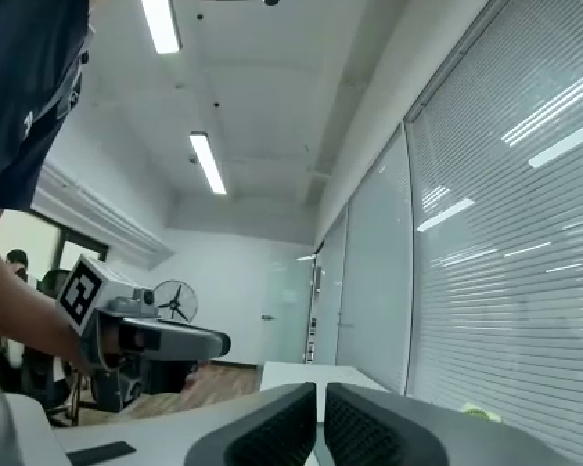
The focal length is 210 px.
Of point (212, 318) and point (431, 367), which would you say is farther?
point (212, 318)

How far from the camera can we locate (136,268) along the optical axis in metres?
2.829

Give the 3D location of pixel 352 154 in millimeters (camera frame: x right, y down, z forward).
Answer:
(547, -757, 1907)

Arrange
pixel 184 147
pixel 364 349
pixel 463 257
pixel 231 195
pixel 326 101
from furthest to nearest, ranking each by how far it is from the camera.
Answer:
pixel 231 195 > pixel 184 147 > pixel 326 101 > pixel 364 349 > pixel 463 257

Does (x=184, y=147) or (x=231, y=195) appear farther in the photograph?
(x=231, y=195)

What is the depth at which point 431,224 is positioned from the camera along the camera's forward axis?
2.213 ft

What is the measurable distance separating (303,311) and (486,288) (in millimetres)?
2872

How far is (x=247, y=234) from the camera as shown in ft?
10.943

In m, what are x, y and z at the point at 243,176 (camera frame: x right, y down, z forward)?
(-0.714, -0.839, 3.142)

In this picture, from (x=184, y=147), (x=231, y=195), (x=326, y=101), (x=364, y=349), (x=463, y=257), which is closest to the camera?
(x=463, y=257)

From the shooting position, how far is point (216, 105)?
6.893 feet

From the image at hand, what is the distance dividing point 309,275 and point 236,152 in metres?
2.023

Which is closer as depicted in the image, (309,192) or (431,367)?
(431,367)

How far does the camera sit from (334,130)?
7.188 ft

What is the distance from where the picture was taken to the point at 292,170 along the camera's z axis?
288.9 cm

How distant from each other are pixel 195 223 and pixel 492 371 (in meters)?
3.697

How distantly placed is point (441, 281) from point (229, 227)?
3.164 meters

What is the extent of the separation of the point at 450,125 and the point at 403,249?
0.550 meters

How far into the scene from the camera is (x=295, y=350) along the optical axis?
284.0cm

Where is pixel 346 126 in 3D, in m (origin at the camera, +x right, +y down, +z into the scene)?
(0.542, -1.137, 2.102)

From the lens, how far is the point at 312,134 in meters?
2.293

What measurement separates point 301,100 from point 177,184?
2393 mm

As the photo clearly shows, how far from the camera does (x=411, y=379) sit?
1.843 ft
